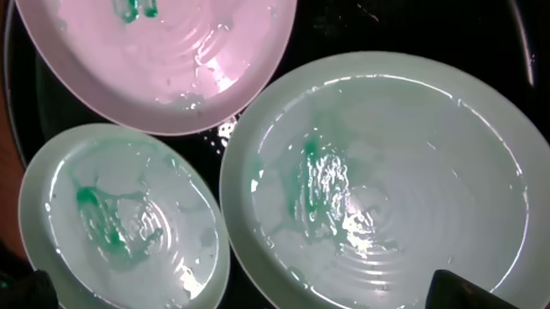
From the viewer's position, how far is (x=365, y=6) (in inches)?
8.34

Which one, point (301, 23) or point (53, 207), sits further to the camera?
point (53, 207)

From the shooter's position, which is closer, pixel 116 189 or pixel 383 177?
pixel 383 177

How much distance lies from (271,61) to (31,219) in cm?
24.7

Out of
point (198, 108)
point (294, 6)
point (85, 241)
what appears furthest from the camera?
point (85, 241)

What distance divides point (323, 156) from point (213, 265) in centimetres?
12.5

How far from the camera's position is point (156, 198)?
284 millimetres

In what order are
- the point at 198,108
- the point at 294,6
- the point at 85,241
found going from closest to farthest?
1. the point at 294,6
2. the point at 198,108
3. the point at 85,241

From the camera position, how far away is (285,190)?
25.2 centimetres

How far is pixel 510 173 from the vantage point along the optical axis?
0.199m

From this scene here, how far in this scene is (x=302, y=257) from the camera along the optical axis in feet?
0.864

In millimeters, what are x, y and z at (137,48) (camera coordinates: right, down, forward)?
(-92, -71, 243)

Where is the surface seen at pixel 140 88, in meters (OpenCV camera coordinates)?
(-0.094, -0.046, 0.255)

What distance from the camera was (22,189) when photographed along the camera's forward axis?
0.286 meters

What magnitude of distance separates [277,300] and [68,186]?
0.631 feet

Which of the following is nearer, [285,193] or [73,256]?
[285,193]

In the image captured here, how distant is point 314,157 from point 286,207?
4.1cm

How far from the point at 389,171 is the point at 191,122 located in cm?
12.8

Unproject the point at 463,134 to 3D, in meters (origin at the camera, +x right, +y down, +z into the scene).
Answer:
(0.096, -0.010, 0.204)

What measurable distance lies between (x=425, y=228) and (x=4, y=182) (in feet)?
1.241

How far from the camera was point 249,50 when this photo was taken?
0.746ft

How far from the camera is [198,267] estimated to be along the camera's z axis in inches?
11.49

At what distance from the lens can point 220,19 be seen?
0.225 meters
